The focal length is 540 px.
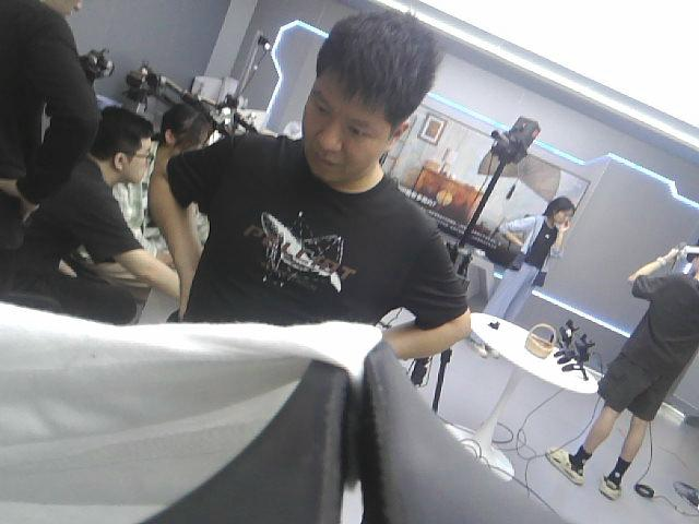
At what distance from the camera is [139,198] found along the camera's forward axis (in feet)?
7.053

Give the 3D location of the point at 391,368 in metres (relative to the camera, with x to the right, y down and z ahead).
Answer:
(0.008, 0.025, 0.103)

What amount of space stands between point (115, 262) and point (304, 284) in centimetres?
119.8

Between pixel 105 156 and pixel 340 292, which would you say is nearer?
pixel 340 292

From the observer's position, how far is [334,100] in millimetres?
672

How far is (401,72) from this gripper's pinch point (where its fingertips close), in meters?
0.585

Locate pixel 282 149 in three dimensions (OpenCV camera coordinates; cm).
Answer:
(-10.5, -13.9, 85.5)

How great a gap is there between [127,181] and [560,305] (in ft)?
11.908

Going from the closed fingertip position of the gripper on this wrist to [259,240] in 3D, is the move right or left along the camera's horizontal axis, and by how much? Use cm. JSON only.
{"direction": "left", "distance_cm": 14.1}

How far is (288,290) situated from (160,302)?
1.305 m

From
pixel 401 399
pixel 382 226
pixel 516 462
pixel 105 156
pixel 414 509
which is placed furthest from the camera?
pixel 516 462

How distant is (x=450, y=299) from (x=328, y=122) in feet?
1.328

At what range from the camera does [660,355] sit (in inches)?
110.48

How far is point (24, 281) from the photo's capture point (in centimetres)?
174.1

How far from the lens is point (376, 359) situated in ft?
0.350

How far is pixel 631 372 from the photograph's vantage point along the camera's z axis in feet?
9.505

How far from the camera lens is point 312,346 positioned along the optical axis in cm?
11.4

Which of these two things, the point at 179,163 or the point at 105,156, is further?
the point at 105,156

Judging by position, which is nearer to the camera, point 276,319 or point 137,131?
point 276,319

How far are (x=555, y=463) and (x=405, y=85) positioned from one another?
3268mm

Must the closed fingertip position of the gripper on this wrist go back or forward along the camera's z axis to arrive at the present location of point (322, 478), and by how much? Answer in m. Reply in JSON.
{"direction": "back", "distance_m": 0.054}

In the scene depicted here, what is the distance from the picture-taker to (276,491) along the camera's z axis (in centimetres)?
6.5

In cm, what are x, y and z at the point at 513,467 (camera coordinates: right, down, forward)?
(93.3, 130.4, 306.7)

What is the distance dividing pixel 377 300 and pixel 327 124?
0.327m

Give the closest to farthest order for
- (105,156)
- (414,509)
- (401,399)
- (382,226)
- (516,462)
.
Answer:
1. (414,509)
2. (401,399)
3. (382,226)
4. (105,156)
5. (516,462)

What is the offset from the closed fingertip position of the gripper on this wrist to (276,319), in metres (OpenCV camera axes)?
(-0.118, 0.103, 0.758)

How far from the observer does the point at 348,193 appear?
834 millimetres
